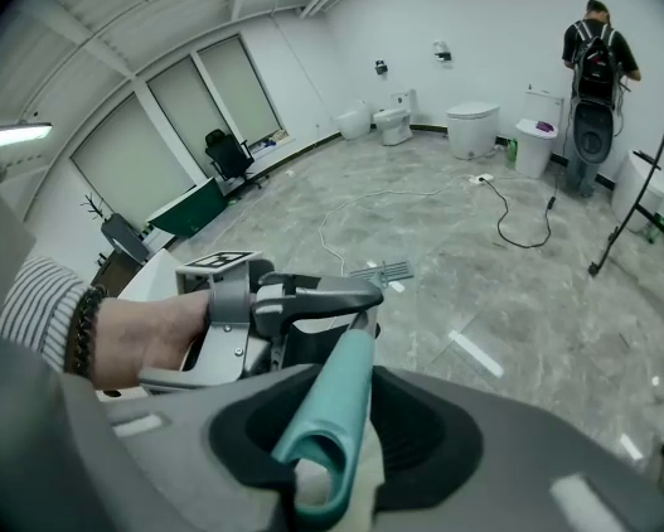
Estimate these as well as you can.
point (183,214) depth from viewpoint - 251 cm
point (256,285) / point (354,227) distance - 124 cm
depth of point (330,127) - 346 cm
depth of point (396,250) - 108 cm
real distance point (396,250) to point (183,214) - 311 cm
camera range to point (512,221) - 89 cm
